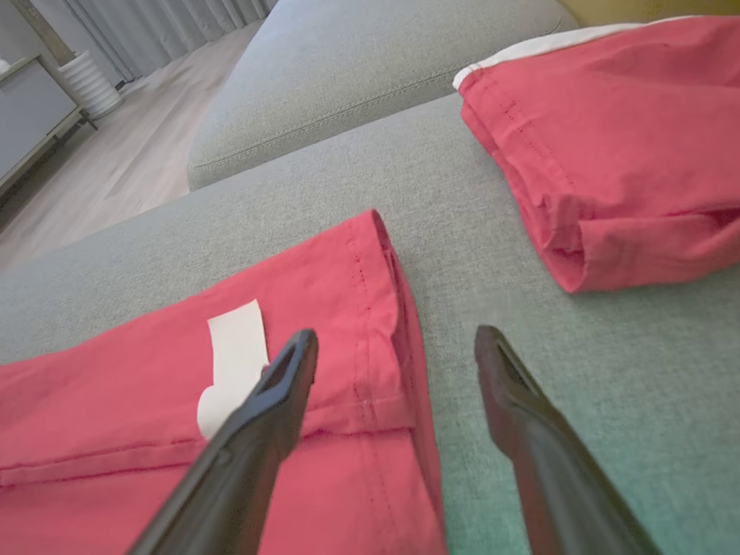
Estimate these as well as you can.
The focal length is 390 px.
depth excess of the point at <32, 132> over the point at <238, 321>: 2.055m
